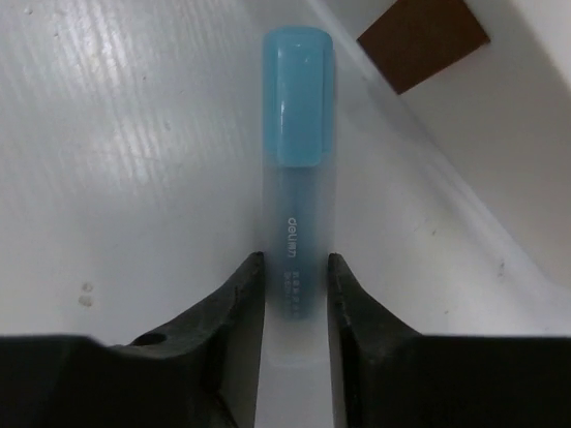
1. Looking at this photo, what's the depth of the blue highlighter at x=297, y=174?
Around 5.1 in.
2. Looking at this photo, what's the depth of point x=342, y=130?
Around 5.7 in.
3. depth of point x=552, y=415
Around 1.1 in.
